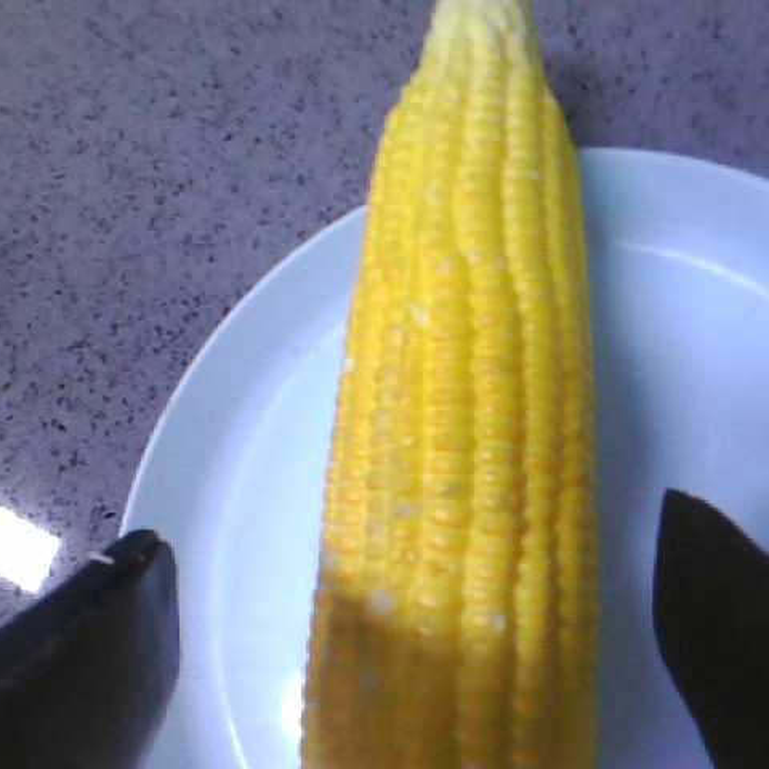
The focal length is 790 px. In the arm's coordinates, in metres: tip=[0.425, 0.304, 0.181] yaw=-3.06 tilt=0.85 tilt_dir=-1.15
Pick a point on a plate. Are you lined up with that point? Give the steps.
Plate: at (731, 321)
Where the gripper would land if lowered straight down: (443, 590)
Offset right in the image: about 0.052 m
Offset up in the image: about 0.058 m
Image right, in the arm's axes = (cos(yaw), sin(yaw)) = (cos(-3.06), sin(-3.06)) = (-0.997, -0.082)
Image up, in the arm's axes = (-sin(yaw), cos(yaw)) = (0.082, -0.997)
Move = offset right * image right + offset up * image up = 0.052 * (-0.997, -0.082) + 0.058 * (0.082, -0.997) = (-0.047, -0.062) m
New position = tip + move = (0.425, 0.304) + (-0.047, -0.062) = (0.378, 0.242) m
Distance to move = sqrt((-0.047)^2 + (-0.062)^2) = 0.078 m
Lined up (within 0.02 m)? 0.078 >= 0.02, so no
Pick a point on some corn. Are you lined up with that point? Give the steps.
Corn: at (458, 402)
Where the gripper would land if lowered straight down: (443, 590)
Offset right in the image: about 0.006 m
Offset up in the image: about 0.029 m
Image right, in the arm's axes = (cos(yaw), sin(yaw)) = (cos(-3.06), sin(-3.06)) = (-0.997, -0.082)
Image up, in the arm's axes = (-sin(yaw), cos(yaw)) = (0.082, -0.997)
Move = offset right * image right + offset up * image up = 0.006 * (-0.997, -0.082) + 0.029 * (0.082, -0.997) = (-0.004, -0.029) m
New position = tip + move = (0.425, 0.304) + (-0.004, -0.029) = (0.421, 0.275) m
Distance to move = sqrt((-0.004)^2 + (-0.029)^2) = 0.029 m
Lined up (within 0.02 m)? 0.029 >= 0.02, so no
